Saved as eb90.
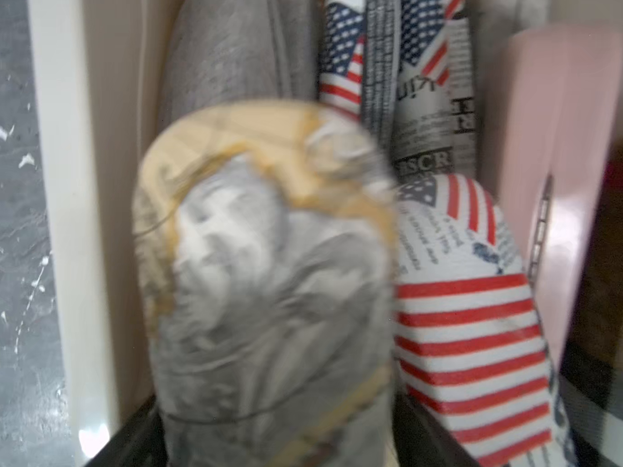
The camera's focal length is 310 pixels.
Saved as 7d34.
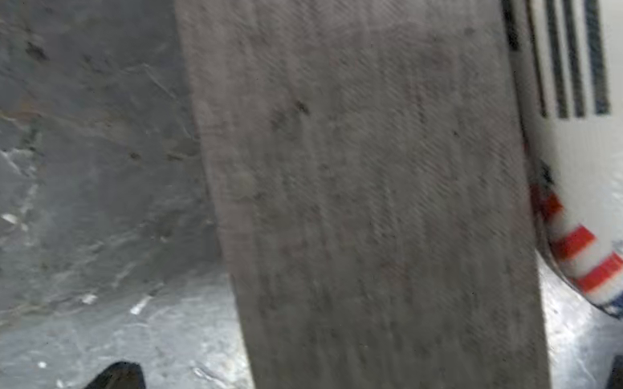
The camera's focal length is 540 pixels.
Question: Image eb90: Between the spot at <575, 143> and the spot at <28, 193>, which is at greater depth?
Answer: the spot at <28, 193>

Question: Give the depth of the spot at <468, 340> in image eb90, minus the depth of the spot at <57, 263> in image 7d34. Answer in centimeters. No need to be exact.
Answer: -5 centimeters

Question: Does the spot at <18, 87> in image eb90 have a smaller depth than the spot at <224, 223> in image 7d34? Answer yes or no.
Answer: no

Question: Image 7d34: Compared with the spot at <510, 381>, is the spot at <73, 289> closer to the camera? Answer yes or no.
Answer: no

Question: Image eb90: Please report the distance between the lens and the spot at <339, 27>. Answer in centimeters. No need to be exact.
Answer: 14 centimeters

